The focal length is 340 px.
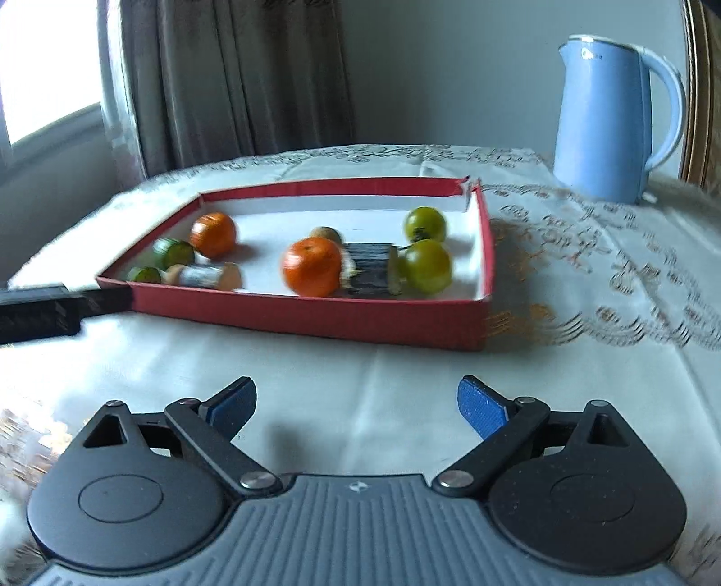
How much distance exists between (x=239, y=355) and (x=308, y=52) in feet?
4.155

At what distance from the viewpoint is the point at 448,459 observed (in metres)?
0.131

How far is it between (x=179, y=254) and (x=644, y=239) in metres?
0.464

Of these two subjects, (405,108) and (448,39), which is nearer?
(448,39)

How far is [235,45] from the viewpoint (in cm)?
75.2

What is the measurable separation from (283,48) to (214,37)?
32.9 cm

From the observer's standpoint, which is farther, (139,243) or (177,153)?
(177,153)

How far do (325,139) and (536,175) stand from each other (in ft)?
3.339

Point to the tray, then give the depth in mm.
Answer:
(316, 316), 183 mm

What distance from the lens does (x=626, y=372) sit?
14.7 centimetres

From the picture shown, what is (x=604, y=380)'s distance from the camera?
0.483 ft

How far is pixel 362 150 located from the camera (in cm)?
58.4

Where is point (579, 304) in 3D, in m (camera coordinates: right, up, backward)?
(0.153, -0.003, -0.198)

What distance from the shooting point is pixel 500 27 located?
0.748 m

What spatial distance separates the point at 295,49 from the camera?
0.977 meters

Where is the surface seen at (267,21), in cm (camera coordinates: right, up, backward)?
(-30.8, 95.4, -82.6)

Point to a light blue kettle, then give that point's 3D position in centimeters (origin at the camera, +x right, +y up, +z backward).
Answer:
(604,122), at (31.8, 23.0, -30.3)

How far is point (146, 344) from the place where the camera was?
20.9 cm
